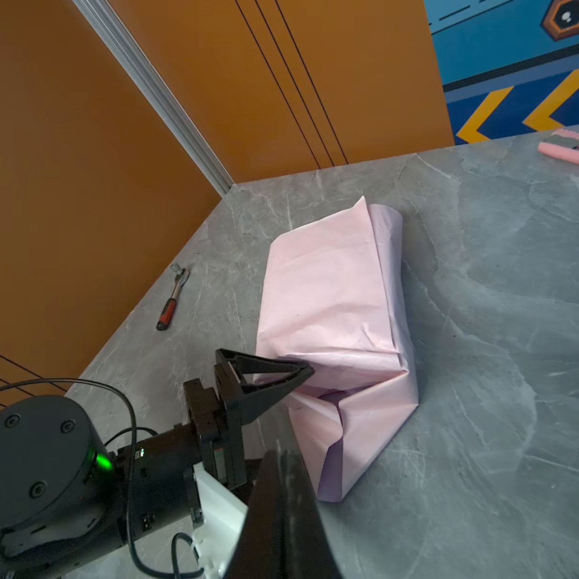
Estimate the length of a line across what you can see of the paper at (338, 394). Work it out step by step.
True span ≈ 26.6 cm
Opposite edges: (322, 219), (347, 492)
Apparent span = √((347 − 322)² + (492 − 219)²) = 274 px
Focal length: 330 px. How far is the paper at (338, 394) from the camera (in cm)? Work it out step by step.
Depth = focal length × true span ÷ apparent span = 330 × 26.6 ÷ 274 = 32.0 cm
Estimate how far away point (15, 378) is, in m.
0.670
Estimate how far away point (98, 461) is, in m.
0.180
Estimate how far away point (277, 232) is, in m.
0.609
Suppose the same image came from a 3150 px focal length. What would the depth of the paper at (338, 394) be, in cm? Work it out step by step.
Depth = focal length × true span ÷ apparent span = 3150 × 26.6 ÷ 274 = 305.8 cm
